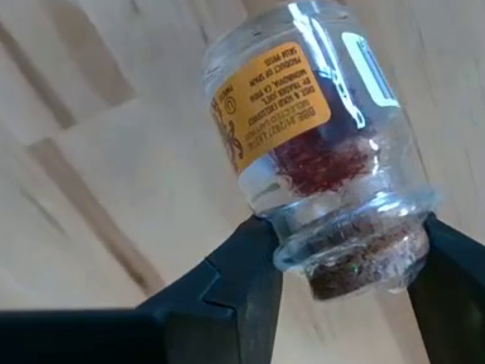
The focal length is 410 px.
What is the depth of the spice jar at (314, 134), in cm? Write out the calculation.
Actual span ≈ 6.3 cm
Endpoints: (261, 14), (382, 286)
Span in the image = √((382 - 261)² + (286 - 14)²) = 298 px
Depth = focal length × actual span / span in the image = 410 × 6.3 / 298 = 8.7 cm
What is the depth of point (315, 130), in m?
0.084
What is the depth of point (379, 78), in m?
0.095
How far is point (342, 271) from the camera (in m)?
0.080
